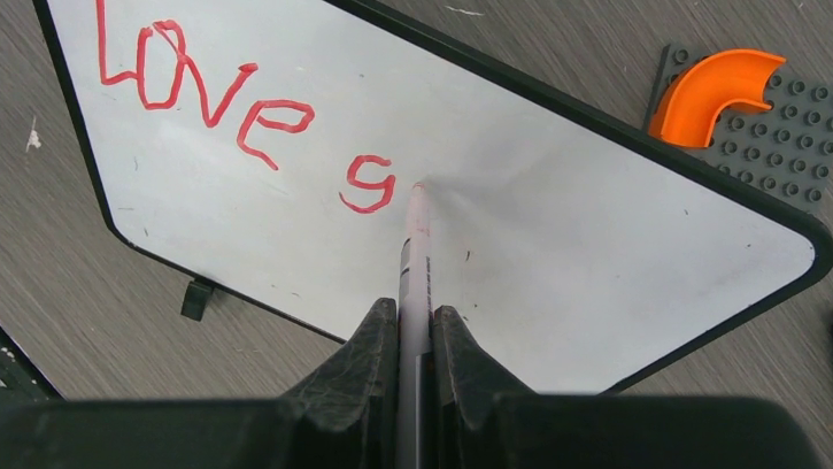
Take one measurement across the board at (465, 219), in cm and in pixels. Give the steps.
Real size ~ 29.9 cm
Endpoints: (44, 31), (719, 333)
Size in the image = sqrt((719 - 44)**2 + (333 - 31)**2) = 739 px
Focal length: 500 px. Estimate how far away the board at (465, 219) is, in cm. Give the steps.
Depth = focal length * real size / size in the image = 500 * 29.9 / 739 = 20.2 cm
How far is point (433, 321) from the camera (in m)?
0.13
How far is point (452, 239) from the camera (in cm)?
21.0
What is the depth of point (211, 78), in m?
0.19
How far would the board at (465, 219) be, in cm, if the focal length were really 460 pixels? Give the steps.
Depth = focal length * real size / size in the image = 460 * 29.9 / 739 = 18.6 cm
